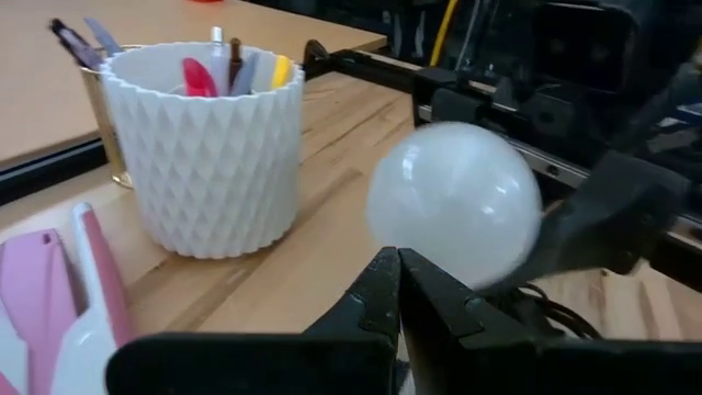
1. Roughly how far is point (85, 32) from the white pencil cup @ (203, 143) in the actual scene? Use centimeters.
69.3
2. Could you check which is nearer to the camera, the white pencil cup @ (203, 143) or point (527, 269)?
point (527, 269)
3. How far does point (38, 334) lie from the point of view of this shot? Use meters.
0.166
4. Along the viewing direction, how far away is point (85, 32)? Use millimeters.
663
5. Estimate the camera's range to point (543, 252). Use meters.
0.139
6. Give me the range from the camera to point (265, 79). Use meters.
0.258
